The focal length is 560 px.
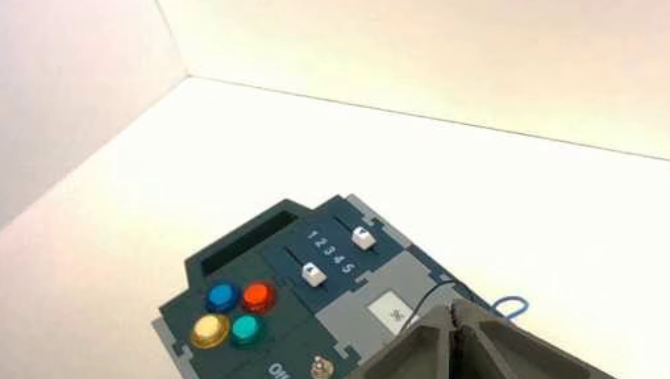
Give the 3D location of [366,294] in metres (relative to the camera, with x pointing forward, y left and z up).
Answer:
(0.473, -0.028, -0.089)

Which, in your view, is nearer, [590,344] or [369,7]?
[590,344]

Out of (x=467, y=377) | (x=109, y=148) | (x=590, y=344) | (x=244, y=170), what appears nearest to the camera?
(x=467, y=377)

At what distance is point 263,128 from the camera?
0.866 metres

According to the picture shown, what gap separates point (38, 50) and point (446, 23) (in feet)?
1.821

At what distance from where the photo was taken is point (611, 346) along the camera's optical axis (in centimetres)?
46.1

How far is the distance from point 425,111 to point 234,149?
0.924 ft

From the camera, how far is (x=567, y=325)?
48.9 centimetres

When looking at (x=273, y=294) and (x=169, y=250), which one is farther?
(x=169, y=250)

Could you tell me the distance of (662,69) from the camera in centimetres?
53.7

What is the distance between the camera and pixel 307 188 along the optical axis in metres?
0.736

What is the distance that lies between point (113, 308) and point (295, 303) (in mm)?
279

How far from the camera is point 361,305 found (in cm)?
46.6

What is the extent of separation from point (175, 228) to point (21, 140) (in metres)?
0.270

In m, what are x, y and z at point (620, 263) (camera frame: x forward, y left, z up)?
(0.522, -0.286, -0.074)

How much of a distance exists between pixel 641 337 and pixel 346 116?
0.514m

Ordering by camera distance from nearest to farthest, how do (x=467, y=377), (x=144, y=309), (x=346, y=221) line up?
1. (x=467, y=377)
2. (x=346, y=221)
3. (x=144, y=309)

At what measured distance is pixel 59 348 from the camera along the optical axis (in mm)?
641

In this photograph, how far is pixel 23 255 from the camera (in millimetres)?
778

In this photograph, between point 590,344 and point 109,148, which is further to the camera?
point 109,148

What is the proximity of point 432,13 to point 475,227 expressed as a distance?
0.258m

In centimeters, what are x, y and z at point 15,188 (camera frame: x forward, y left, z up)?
(84.3, 43.4, -0.1)

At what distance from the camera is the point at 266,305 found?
0.489m
